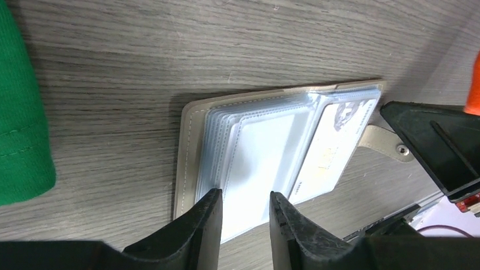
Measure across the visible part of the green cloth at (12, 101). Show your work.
Physical span ≈ 5.3 cm
Edges: (12, 18), (12, 202)
Span in the image = 202 − 18 = 184 px
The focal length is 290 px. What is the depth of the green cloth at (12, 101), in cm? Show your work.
Depth = focal length × physical span / span in the image = 290 × 5.3 / 184 = 8.4 cm
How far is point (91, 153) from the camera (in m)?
0.113
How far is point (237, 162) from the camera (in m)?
0.151
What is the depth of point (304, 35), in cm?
14.0
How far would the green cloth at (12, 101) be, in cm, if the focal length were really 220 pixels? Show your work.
Depth = focal length × physical span / span in the image = 220 × 5.3 / 184 = 6.3 cm
